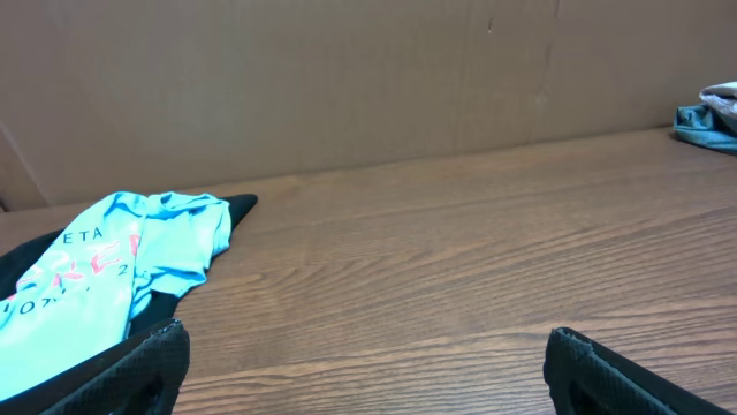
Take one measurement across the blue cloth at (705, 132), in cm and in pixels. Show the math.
True span ≈ 5.7 cm
Opposite edges: (702, 147), (712, 110)
Span in pixels = √((712 - 702)² + (147 - 110)²) = 38 px
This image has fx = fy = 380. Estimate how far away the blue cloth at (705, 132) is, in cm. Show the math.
Distance from the camera = focal length · true span / span in pixels = 380 · 5.7 / 38 = 57.0 cm
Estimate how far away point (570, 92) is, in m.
0.603
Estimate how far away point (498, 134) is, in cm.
62.6
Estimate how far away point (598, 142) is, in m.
0.628
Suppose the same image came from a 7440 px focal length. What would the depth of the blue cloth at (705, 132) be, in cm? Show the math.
Distance from the camera = focal length · true span / span in pixels = 7440 · 5.7 / 38 = 1116.0 cm
